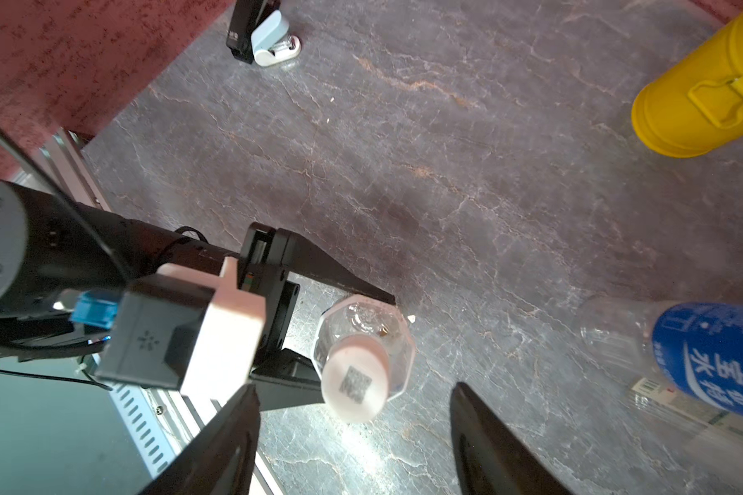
Query: Please report the left/right offset of the white cap at (356, 365) from the gripper. Tell me briefly.
Result: For the white cap at (356, 365): 2 mm to the right.
Query: If the end effector travels 50 mm straight along where it's pointed, does it stop short of the white cap at (356, 365)? (Y/N)
Result: N
